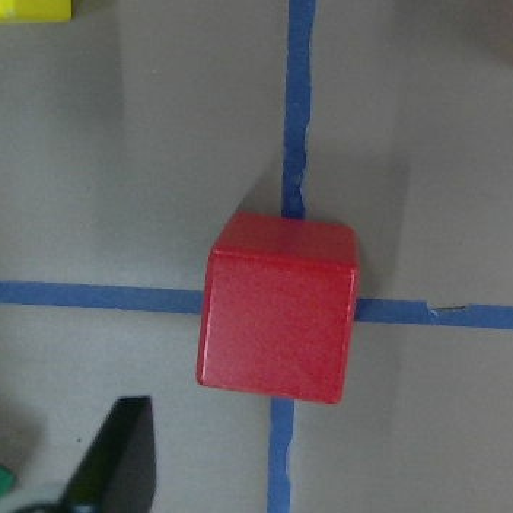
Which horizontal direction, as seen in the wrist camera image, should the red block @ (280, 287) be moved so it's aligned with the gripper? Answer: Right
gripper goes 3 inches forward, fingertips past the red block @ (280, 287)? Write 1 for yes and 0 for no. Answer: 1
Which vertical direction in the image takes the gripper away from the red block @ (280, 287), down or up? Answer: Down
